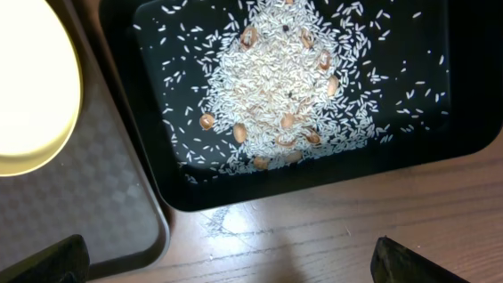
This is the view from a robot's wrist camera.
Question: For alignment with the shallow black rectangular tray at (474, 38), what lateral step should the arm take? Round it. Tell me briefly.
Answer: Just about 18 cm right.

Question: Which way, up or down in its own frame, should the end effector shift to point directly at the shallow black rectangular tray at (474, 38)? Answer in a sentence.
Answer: It's up.

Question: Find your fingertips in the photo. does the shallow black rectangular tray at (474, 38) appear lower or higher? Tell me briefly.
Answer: The shallow black rectangular tray at (474, 38) is higher in the photo.

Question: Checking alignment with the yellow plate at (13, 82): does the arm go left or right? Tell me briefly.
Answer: Confirmed: left.

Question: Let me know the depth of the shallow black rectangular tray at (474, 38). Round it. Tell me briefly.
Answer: Looks like 21 cm.

